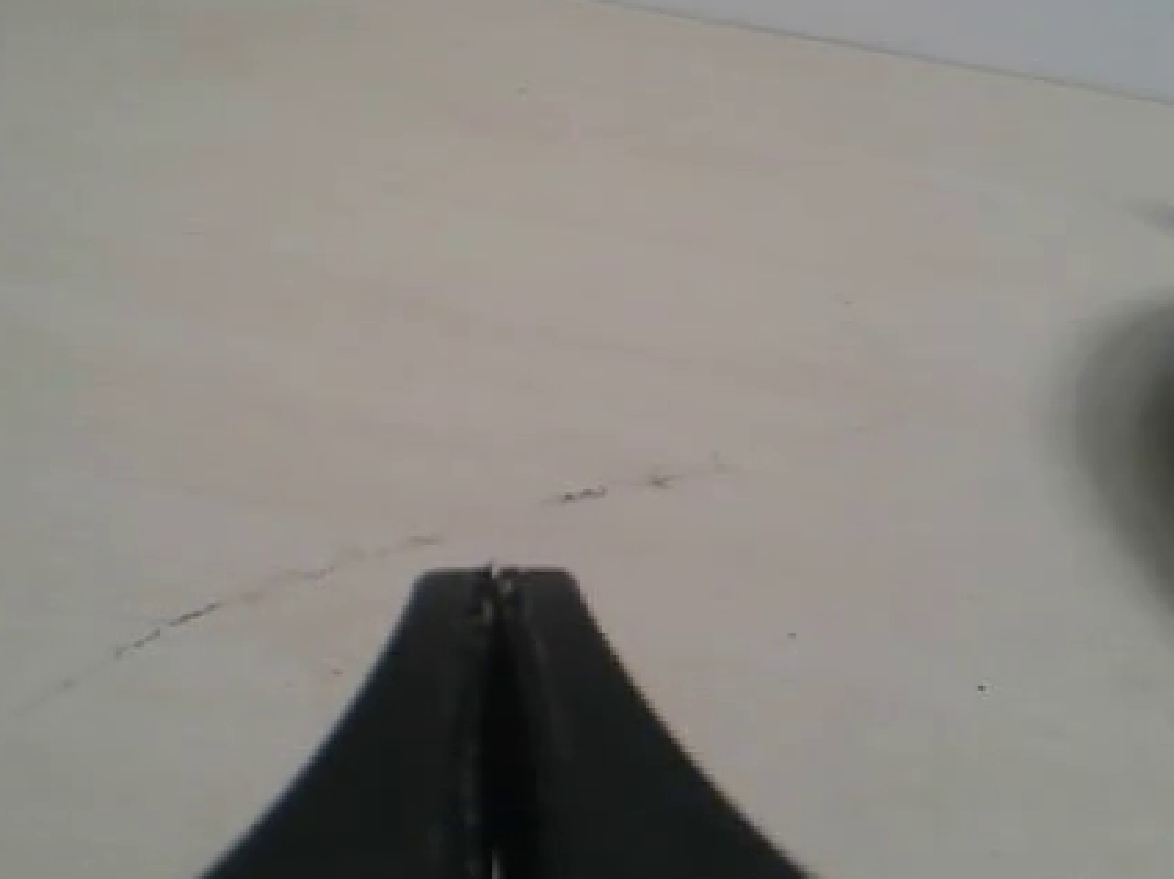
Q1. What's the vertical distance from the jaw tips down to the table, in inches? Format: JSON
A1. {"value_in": 6.6}

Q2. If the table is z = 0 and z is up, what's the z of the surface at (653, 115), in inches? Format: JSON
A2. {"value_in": 0.0}

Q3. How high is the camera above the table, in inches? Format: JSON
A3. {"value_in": 10.4}

